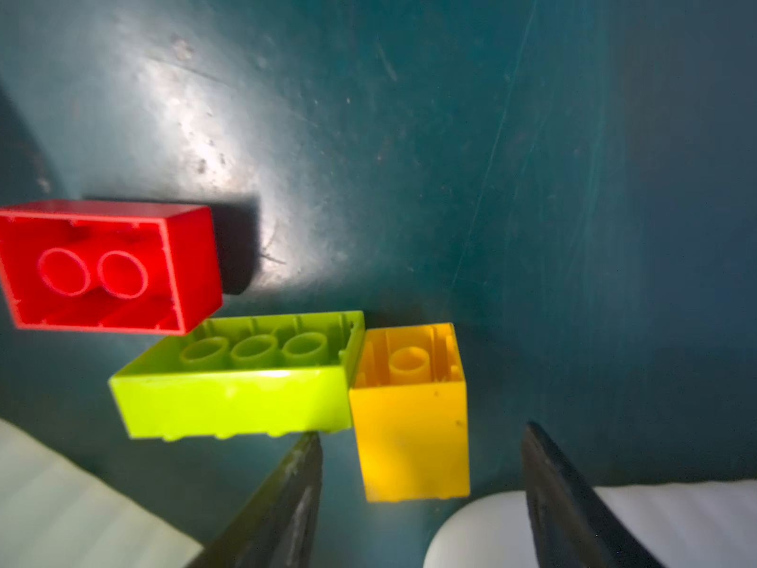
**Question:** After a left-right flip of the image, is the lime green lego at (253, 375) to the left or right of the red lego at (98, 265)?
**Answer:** left

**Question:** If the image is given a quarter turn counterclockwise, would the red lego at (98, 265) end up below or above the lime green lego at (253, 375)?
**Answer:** below

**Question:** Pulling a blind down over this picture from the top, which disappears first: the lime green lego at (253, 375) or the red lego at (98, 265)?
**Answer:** the red lego

